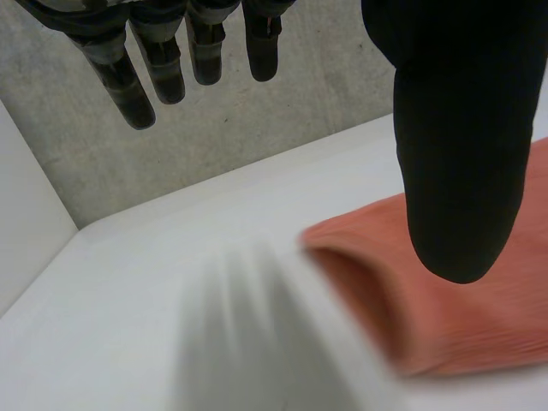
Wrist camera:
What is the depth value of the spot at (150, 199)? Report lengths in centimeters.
Approx. 69.3 cm
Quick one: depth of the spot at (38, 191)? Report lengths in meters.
Approx. 0.590 m
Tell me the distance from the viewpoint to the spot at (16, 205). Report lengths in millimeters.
Approx. 519 mm
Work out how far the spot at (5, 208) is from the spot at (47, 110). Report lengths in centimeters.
Approx. 21.5 cm
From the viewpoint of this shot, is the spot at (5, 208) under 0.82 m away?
Yes
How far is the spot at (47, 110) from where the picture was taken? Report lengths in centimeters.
Approx. 61.0 cm
